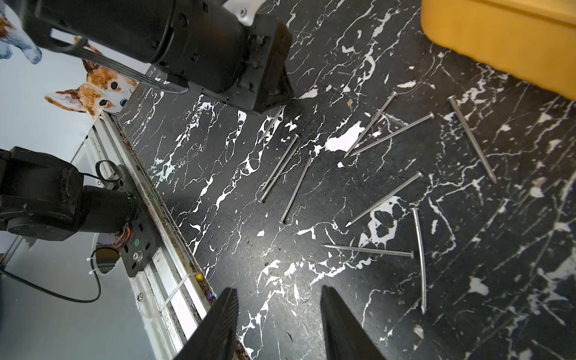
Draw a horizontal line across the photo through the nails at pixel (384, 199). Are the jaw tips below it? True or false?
true

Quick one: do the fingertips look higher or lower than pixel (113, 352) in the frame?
higher

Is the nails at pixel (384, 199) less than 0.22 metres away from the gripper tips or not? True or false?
true

